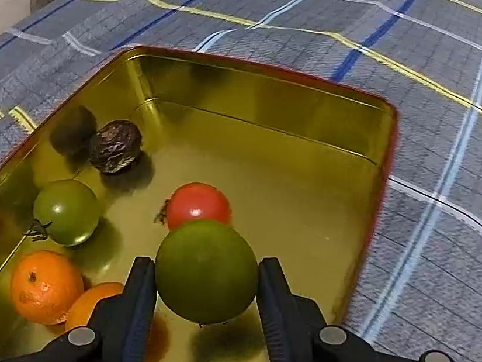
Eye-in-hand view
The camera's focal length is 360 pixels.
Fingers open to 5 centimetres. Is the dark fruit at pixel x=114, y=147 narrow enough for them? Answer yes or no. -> yes
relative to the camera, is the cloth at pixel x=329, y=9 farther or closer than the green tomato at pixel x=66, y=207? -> farther
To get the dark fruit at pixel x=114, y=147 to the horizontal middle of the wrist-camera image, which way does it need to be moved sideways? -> right
